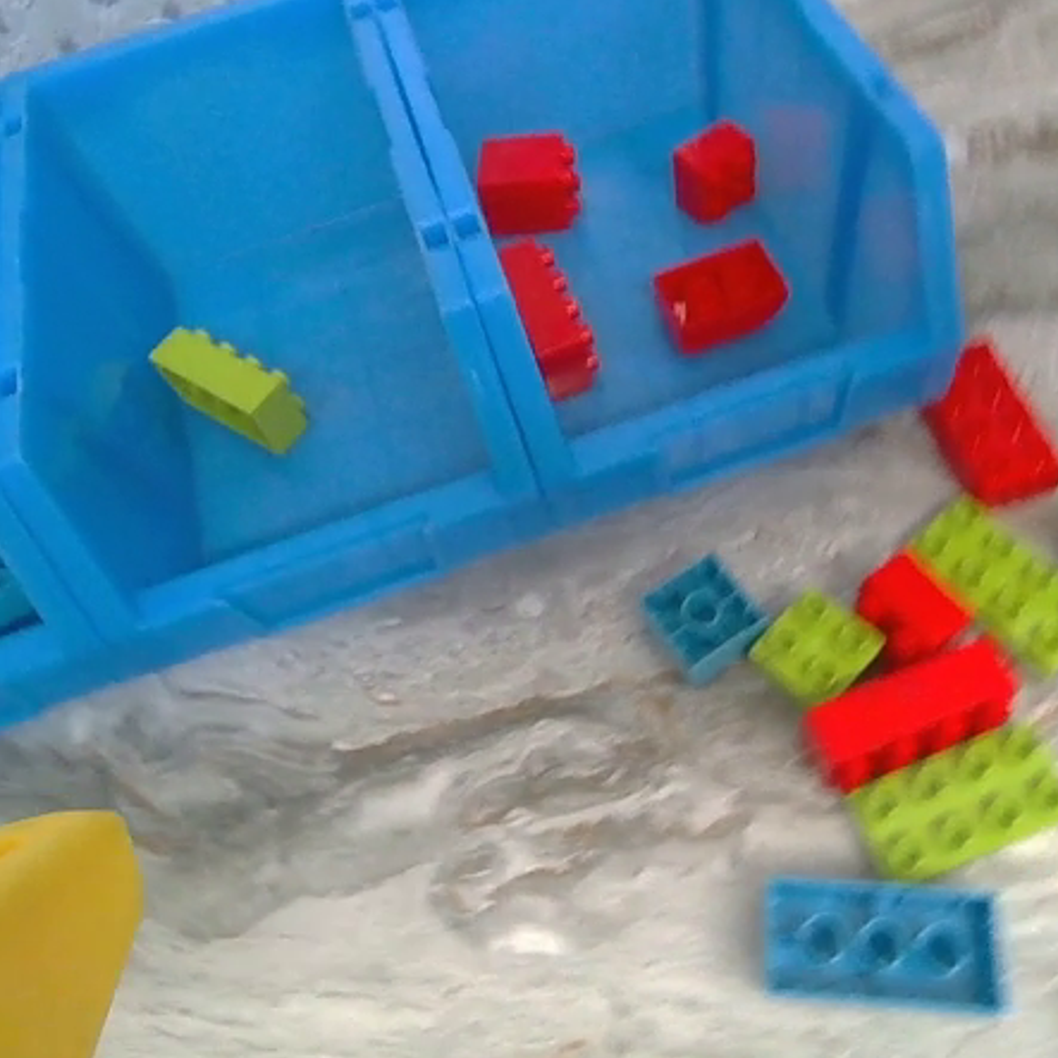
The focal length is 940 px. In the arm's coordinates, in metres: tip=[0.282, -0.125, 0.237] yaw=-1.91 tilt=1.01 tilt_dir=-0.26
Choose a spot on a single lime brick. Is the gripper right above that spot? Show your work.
Single lime brick: pixel (230, 388)
Going straight down, the gripper lands at: (688, 1019)
Error right in the image ≈ -0.170 m
Error up in the image ≈ 0.224 m
Image right, in the arm's axes = (cos(yaw), sin(yaw)) = (cos(-1.91), sin(-1.91)) = (-0.333, -0.943)
Image up, in the arm's axes = (-sin(yaw), cos(yaw)) = (0.943, -0.333)
Move = error right × image right + error up × image up = -0.170 × (-0.333, -0.943) + 0.224 × (0.943, -0.333) = (0.268, 0.086) m
Goal = tip + move = (0.282, -0.125) + (0.268, 0.086) = (0.550, -0.039) m
Distance to move = √(0.268² + 0.086²) = 0.281 m
Lined up (within 0.02 m)? 0.281 ≥ 0.02, so no
